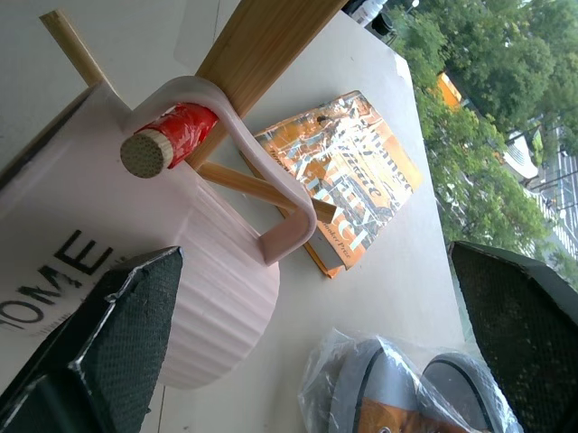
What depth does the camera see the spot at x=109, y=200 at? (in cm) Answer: The spot at x=109, y=200 sits about 10.2 centimetres away.
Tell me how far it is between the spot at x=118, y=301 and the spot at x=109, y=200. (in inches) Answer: I'd say 1.8 inches.
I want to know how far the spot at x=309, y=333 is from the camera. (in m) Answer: Roughly 0.301 metres from the viewpoint.
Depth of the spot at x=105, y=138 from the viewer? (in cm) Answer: Looks like 10.5 centimetres.
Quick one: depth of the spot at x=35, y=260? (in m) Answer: The spot at x=35, y=260 sits about 0.096 metres away.
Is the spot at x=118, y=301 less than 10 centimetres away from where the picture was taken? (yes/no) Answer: yes
